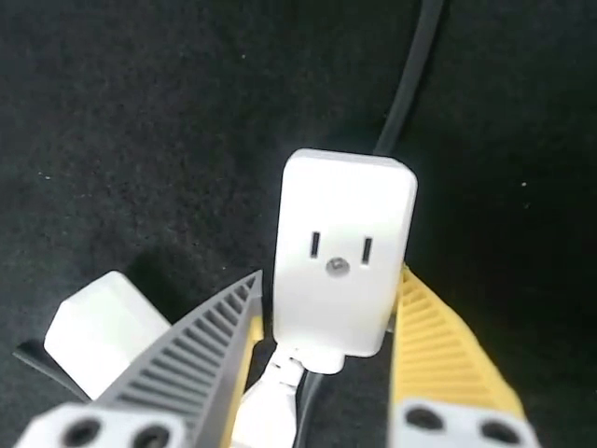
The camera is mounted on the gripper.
### Work out which of point (181, 207) and point (509, 159) is closer to the camera.
point (509, 159)

### I want to know how far point (576, 186) is from the camera.
~10.4 cm

### Using depth, how far is point (240, 130) from point (181, 207)?
~3.0 cm

